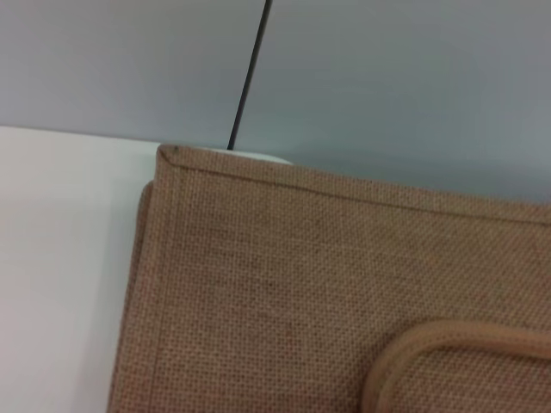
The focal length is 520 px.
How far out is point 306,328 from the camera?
0.924 ft

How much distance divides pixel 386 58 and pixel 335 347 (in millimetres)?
158

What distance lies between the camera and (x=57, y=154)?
32.1cm

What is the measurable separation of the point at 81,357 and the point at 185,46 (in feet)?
0.553

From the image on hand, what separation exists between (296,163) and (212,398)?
0.166 meters

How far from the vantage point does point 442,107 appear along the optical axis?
0.318m

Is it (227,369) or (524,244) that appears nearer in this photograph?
(227,369)

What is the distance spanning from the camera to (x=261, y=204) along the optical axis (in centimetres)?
31.6

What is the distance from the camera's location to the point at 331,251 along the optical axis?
1.014 ft

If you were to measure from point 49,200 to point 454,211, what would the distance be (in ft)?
0.820

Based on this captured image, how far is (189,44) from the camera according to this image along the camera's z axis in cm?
27.7

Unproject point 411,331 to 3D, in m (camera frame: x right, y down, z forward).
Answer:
(0.077, 0.067, 0.287)

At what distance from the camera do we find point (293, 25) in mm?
269

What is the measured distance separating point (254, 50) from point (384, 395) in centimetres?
19.1

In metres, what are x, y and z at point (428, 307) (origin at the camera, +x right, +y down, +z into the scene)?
(0.091, 0.057, 0.302)

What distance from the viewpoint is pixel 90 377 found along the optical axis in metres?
0.260

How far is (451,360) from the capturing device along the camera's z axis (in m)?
0.287

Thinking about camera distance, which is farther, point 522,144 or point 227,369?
point 522,144

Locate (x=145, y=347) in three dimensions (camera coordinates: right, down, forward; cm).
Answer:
(-6.2, 6.8, 26.0)

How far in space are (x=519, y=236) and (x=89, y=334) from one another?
0.882ft
